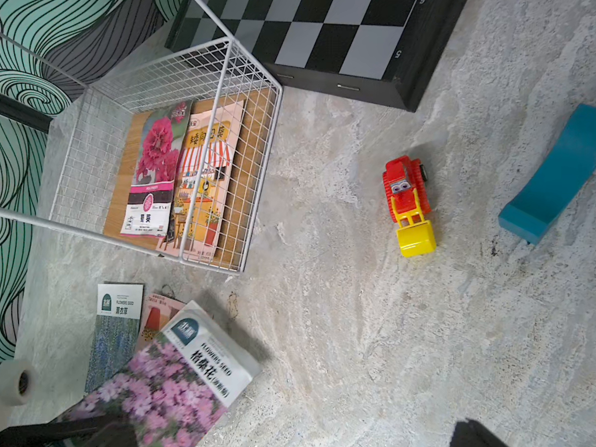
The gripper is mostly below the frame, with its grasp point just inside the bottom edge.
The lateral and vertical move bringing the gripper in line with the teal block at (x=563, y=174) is 0.173 metres to the right and 0.036 metres up.
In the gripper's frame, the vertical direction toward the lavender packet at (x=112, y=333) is down.
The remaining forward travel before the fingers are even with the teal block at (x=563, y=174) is 0.144 metres.
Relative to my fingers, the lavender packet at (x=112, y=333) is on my left.
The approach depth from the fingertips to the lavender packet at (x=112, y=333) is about 0.305 metres.
